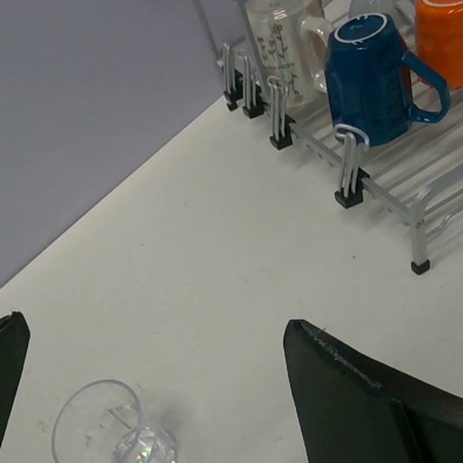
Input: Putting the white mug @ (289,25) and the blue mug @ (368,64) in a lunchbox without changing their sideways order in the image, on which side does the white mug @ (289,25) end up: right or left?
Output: left
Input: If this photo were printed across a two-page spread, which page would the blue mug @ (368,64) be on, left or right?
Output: right
